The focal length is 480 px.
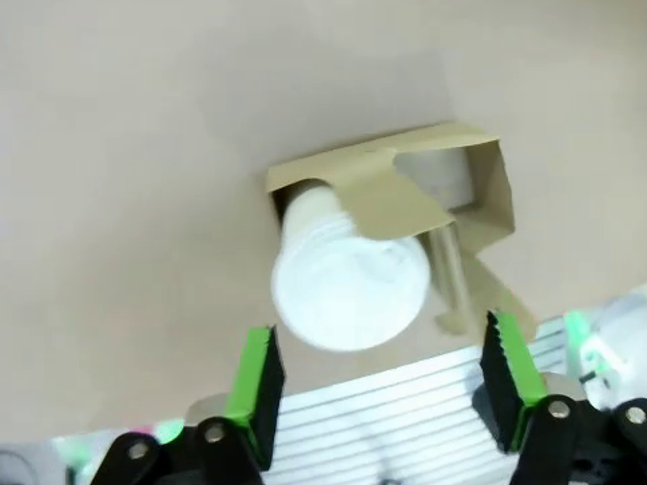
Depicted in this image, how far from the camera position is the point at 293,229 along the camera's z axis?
0.931ft

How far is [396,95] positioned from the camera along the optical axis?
1.331ft

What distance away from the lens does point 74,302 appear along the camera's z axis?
0.44 m

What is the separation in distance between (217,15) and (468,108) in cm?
23.7

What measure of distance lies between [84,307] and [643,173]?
61.4cm

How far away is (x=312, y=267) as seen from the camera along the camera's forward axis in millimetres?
263

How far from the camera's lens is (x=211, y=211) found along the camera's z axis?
16.70 inches

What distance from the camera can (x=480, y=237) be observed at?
40.3 centimetres

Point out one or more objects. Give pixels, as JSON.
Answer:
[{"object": "carrier", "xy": [455, 199]}]

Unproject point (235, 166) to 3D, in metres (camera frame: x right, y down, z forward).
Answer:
(-0.076, -0.066, 0.413)

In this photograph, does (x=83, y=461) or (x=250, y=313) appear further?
(x=83, y=461)

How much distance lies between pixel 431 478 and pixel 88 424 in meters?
0.57

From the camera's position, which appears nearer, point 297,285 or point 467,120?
point 297,285

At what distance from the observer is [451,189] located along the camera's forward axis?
0.44m

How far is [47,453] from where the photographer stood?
1.50 m

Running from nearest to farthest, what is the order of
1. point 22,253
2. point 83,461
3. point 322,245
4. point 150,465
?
point 150,465
point 322,245
point 22,253
point 83,461

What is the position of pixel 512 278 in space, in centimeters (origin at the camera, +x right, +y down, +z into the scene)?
(19.8, 3.9, 48.2)

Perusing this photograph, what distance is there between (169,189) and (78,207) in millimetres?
91
